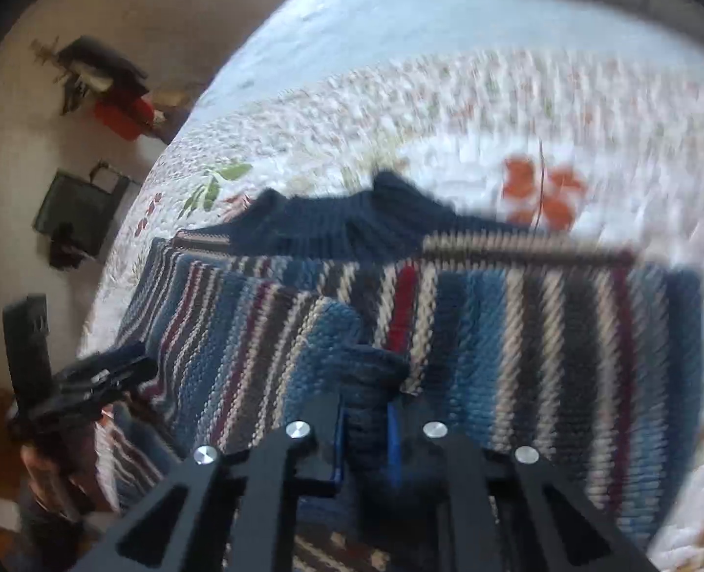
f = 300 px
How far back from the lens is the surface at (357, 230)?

Looks like 19.4 cm.

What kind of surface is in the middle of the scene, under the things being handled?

It is a bed with a white cover that has a leaf and flower pattern.

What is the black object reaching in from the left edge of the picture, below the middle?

another robot gripper

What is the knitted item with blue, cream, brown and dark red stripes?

a sweater

